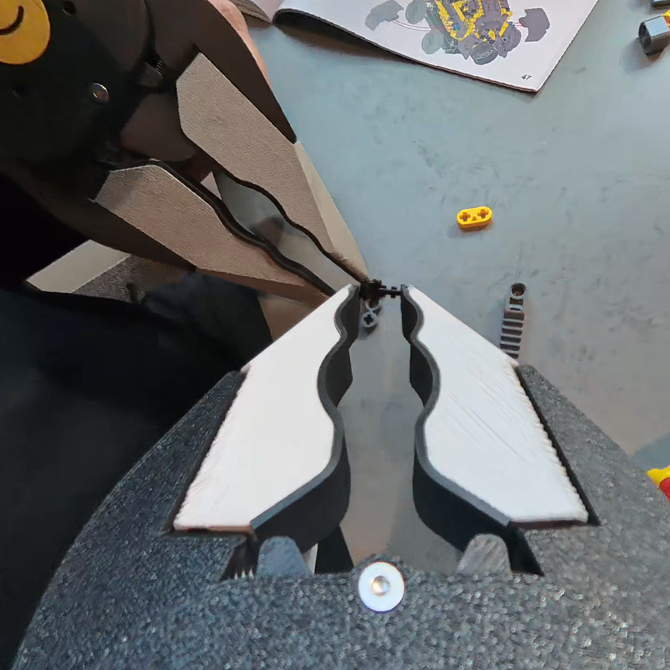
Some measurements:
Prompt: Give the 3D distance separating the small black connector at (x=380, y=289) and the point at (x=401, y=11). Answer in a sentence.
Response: The small black connector at (x=380, y=289) and the point at (x=401, y=11) sit about 18.3 centimeters from each other.

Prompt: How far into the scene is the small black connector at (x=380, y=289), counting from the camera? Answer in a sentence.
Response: The estimated depth of the small black connector at (x=380, y=289) from the camera is 14.6 centimeters.

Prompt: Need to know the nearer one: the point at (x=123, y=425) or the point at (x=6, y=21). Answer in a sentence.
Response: Out of the point at (x=123, y=425) and the point at (x=6, y=21), closest to the camera is the point at (x=6, y=21).

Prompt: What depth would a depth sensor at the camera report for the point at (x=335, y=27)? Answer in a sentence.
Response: Along the camera's viewing axis, the point at (x=335, y=27) is 24.3 centimeters out.

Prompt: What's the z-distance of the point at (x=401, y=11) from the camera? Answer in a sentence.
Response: The camera sees the point at (x=401, y=11) at a depth of 22.0 centimeters.

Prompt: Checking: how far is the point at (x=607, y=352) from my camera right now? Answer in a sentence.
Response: The distance from the camera to the point at (x=607, y=352) is 14.2 centimeters.

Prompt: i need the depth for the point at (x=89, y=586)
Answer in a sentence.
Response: From the viewpoint of this photo, the point at (x=89, y=586) is 6.0 centimeters away.

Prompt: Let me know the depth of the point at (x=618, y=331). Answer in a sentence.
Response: The camera sees the point at (x=618, y=331) at a depth of 14.2 centimeters.

